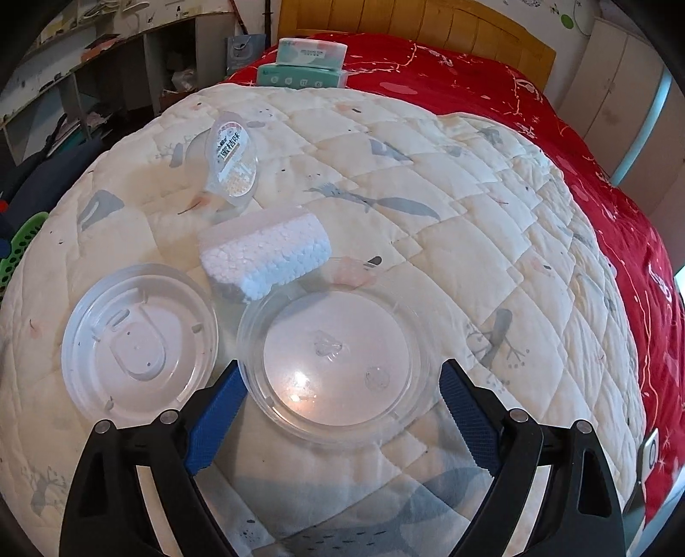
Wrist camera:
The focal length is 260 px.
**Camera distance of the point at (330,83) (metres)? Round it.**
0.35

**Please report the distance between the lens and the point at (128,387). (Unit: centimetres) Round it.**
9

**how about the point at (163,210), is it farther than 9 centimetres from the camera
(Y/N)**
Y

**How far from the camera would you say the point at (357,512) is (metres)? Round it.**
0.08

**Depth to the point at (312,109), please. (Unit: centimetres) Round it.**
28

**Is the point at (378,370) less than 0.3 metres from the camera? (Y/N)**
Y

